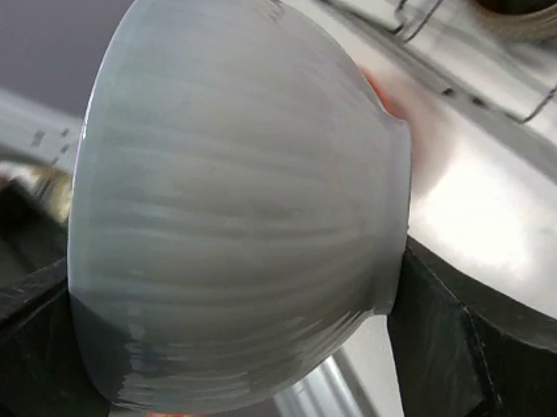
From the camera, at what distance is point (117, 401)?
0.376 feet

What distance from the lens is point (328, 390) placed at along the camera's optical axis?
1.669ft

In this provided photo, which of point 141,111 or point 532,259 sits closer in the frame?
point 141,111

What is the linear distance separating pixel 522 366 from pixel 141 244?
6.2 centimetres

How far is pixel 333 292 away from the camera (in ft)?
0.361

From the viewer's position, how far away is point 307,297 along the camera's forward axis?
10.5cm

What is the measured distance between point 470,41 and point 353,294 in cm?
39.0

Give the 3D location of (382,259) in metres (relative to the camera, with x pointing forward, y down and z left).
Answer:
(0.118, 0.011, -0.023)

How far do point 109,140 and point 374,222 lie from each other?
0.190 ft

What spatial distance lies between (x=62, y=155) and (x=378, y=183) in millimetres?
511

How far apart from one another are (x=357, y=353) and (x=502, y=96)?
0.857 ft

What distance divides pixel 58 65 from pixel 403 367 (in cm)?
81.6

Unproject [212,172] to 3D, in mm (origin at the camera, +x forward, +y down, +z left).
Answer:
(92, -6, 12)

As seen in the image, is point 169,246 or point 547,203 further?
point 547,203

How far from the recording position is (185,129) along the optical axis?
0.091m

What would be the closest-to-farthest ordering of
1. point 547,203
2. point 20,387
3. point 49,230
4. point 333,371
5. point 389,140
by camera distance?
point 20,387
point 389,140
point 49,230
point 547,203
point 333,371

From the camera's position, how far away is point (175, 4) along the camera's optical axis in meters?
0.104

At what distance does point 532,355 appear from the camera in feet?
0.204

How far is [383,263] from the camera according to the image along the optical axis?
4.67 inches

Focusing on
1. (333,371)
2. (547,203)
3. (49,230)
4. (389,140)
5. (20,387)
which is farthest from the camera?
(333,371)

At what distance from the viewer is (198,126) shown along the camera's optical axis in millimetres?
92

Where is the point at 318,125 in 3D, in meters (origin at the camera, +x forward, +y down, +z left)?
(0.104, -0.017, -0.008)
